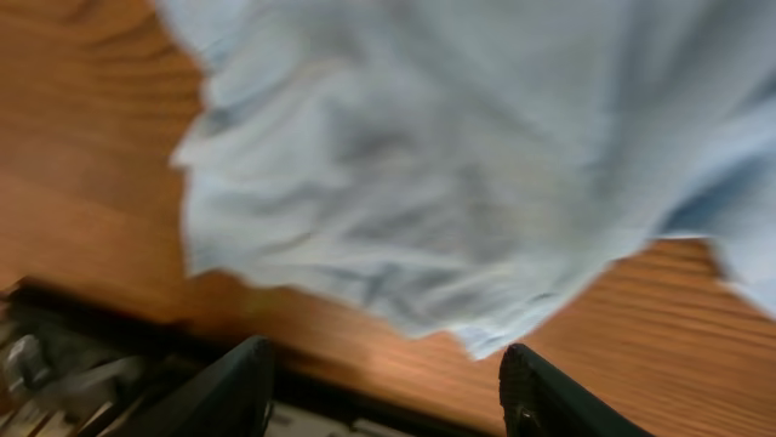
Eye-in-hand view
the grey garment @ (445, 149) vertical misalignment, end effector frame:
up 2.6 centimetres
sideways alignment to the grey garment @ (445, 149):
right 2.4 centimetres
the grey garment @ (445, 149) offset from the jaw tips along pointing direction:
9.1 centimetres
